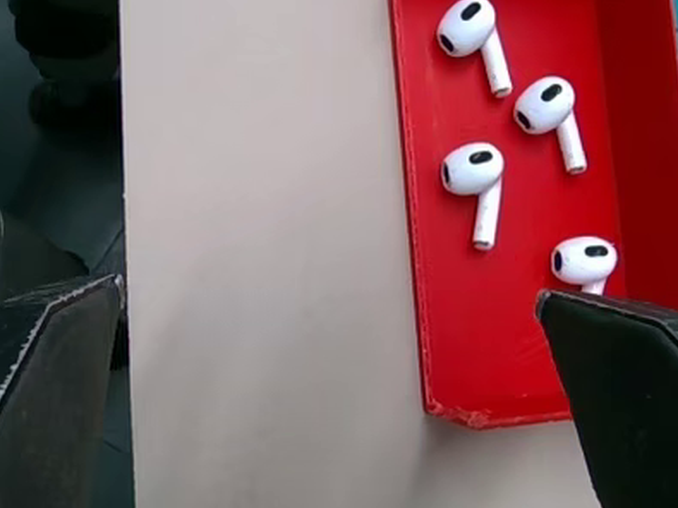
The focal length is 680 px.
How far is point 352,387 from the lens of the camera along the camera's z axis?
0.19m

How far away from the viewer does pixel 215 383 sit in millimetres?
184

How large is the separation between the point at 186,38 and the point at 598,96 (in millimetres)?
133

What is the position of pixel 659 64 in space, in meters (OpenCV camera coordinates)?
(0.094, -0.056, 0.206)

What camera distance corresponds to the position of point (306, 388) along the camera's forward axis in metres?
0.19

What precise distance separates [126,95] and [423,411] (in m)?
0.12

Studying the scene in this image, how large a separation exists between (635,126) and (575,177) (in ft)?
0.07

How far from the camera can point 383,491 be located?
7.57 inches

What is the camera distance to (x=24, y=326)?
0.07 metres

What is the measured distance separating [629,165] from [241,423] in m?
0.14

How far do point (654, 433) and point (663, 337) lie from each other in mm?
11

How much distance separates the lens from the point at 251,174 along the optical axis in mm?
196

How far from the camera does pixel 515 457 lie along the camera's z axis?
204 millimetres

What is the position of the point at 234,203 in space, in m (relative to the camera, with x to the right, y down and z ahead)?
(-0.030, -0.014, 0.193)

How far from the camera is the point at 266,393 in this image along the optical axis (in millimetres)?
187

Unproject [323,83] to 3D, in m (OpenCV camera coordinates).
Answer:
(-0.005, -0.052, 0.206)

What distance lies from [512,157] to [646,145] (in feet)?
0.13

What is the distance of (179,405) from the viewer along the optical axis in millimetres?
181
